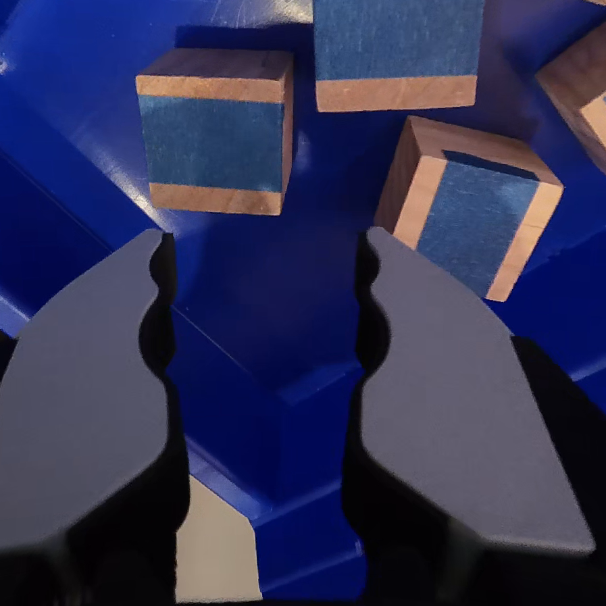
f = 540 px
Say whether the surface at (323, 227) is located less than 100 mm from the camera that shot this. Write 1 for yes and 0 for no. Answer: 0
I need to know which is nearer the camera, the surface at (235, 33) or the surface at (598, 432). Answer: The surface at (598, 432).
For this image, determine the depth of the surface at (344, 546). Answer: 189 mm.
Tell me the distance between the camera and the surface at (12, 13). Answer: 162 mm.
Pick the nearer of the surface at (434, 165) and the surface at (455, 520). Answer: The surface at (455, 520).
distance the surface at (434, 165) and the surface at (598, 432) Answer: 84 mm.
what is distance between the surface at (235, 33) and the surface at (455, 520) Answer: 151 mm.
